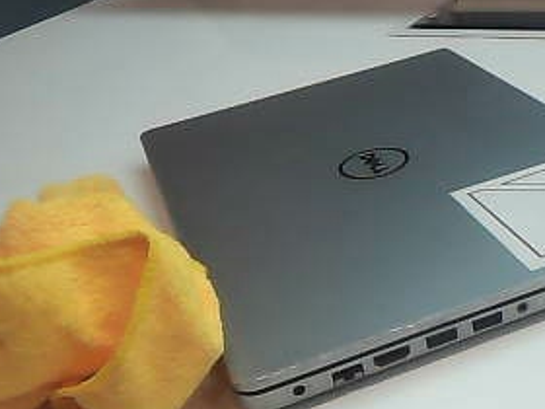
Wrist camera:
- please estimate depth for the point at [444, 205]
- About 16.9in from the camera.
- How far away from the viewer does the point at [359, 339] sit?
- It's about 13.6in away.
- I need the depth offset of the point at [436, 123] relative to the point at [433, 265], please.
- 5.6in behind.
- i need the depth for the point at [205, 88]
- 29.8in.
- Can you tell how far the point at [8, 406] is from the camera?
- The depth is 14.7in.
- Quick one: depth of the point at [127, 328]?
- Depth: 13.3in.
